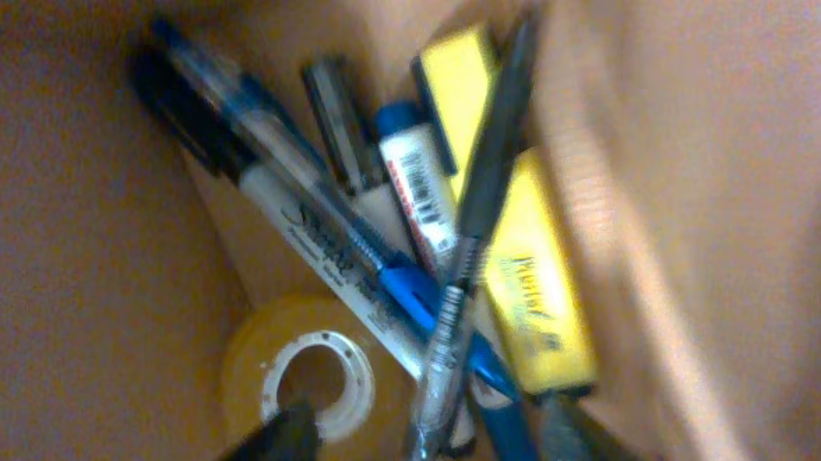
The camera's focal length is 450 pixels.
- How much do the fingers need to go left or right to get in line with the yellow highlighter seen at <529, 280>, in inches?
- Close to 1.1 inches to the right.
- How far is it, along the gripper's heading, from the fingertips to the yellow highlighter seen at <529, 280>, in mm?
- Estimated 46 millimetres.
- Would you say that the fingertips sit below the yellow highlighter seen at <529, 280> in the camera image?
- Yes.
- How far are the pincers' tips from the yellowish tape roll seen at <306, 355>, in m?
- Approximately 0.061 metres.
